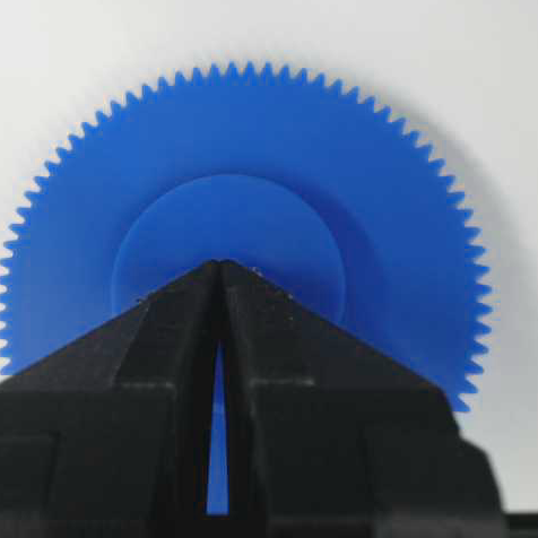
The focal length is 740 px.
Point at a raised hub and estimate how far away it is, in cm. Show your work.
Pixel: (227, 246)
Edge pixels: (124, 241), (341, 251)
Size in pixels = sqrt((341 - 124)^2 + (251 - 241)^2) = 217 px
Physical size: about 5.0 cm
Distance = focal length * physical size / size in pixels = 740 * 5.0 / 217 = 17.1 cm
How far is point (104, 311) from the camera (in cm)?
17.4
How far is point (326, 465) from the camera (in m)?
0.070
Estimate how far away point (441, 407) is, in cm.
8.0
